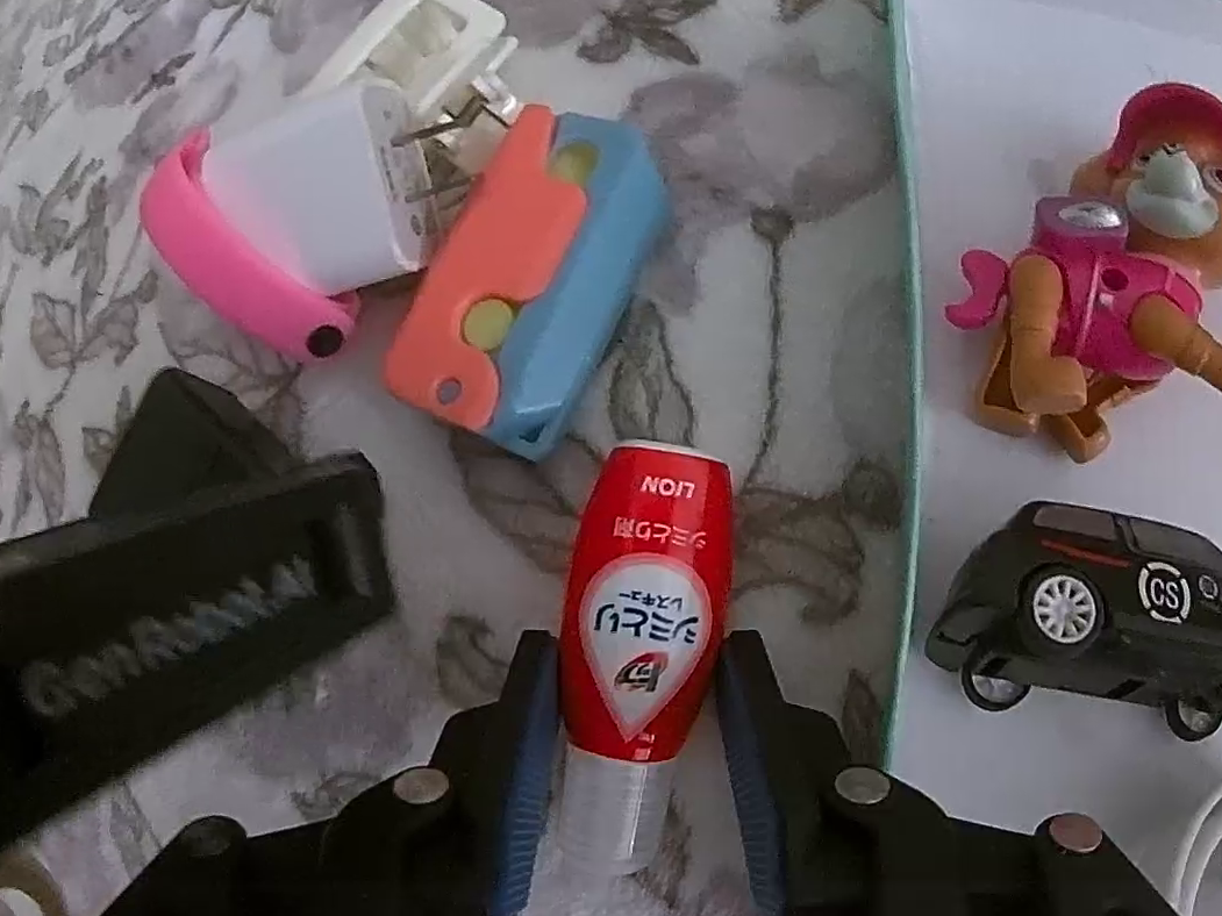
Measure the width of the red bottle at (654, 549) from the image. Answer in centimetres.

2.4 cm

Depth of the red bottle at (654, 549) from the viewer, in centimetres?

11.1 cm

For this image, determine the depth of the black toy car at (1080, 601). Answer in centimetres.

8.3 cm

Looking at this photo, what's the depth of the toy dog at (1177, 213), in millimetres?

88 mm

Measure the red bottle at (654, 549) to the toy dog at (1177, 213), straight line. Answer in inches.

4.2 in

